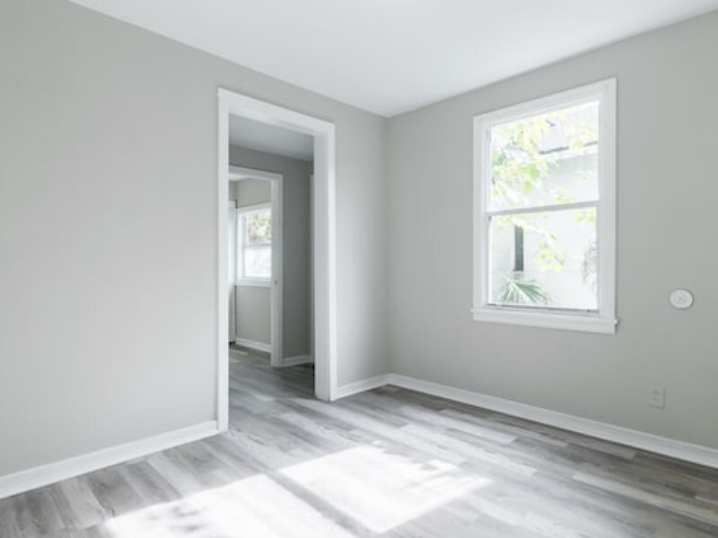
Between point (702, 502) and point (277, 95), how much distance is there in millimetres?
3836

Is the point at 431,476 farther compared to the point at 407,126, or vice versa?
the point at 407,126

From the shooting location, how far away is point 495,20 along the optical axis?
280 cm

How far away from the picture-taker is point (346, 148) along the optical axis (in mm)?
4250

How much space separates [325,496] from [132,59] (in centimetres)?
290

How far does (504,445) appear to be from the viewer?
2.99 metres

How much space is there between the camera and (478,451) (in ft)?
9.52

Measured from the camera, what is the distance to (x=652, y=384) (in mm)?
2907

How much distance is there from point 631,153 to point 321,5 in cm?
225

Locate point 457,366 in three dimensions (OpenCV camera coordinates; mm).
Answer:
(900, 894, 4032)

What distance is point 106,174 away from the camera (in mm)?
2738

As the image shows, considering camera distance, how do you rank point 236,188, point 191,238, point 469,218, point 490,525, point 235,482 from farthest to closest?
point 236,188 → point 469,218 → point 191,238 → point 235,482 → point 490,525

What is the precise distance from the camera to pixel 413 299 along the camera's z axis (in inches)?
174

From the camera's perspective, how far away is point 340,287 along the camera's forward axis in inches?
166

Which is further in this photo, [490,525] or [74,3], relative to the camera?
[74,3]

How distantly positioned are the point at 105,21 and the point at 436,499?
3393 millimetres

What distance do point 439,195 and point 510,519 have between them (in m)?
2.78

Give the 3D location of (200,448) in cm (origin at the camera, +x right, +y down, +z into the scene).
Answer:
(-106, 120, 296)

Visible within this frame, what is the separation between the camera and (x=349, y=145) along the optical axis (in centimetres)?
428

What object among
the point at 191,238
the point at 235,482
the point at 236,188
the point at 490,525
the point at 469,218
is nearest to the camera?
the point at 490,525

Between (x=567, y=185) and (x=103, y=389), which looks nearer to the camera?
(x=103, y=389)

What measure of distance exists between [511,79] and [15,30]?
335 cm

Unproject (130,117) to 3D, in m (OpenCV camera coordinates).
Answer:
(-1.45, -0.97, 2.85)
